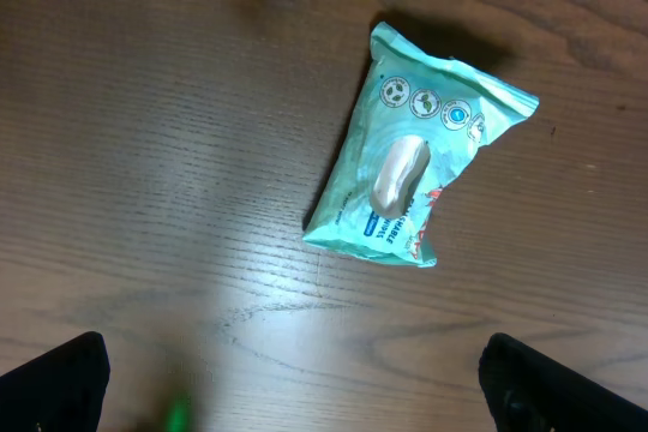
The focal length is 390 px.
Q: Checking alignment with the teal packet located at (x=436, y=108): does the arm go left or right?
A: right
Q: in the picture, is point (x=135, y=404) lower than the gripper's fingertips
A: yes
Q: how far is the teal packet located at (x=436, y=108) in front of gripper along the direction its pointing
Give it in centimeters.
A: 11.4
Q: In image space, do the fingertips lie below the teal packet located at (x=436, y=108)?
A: yes
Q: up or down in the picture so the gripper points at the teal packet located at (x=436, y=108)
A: up
